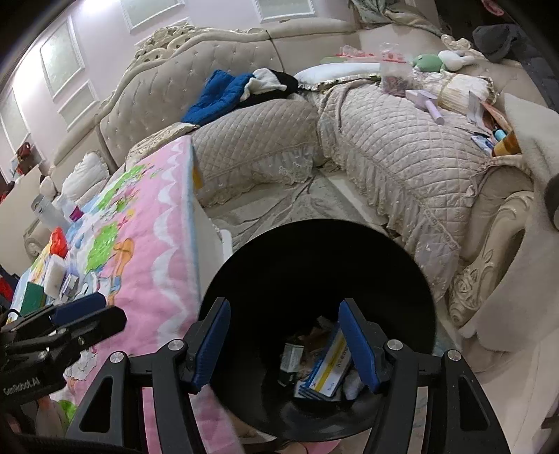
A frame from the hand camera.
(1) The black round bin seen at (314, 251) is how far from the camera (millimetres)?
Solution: approx. 228 mm
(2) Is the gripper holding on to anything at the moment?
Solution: No, its fingers are open and don't appear to be holding anything.
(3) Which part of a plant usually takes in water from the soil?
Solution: The roots
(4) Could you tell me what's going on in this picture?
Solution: A gripper with black and blue fingers is positioned over a round black bin with a few items inside, in a living room with a beige quilted sofa and a table with a colourful cloth.
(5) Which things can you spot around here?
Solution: I can see a black bin with small items in it, a beige quilted sofa, a table with a pink patterned cloth, a blue garment, cushions and assorted bottles and containers.
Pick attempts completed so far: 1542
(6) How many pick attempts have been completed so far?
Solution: 1542 pick attempts have been completed so far.
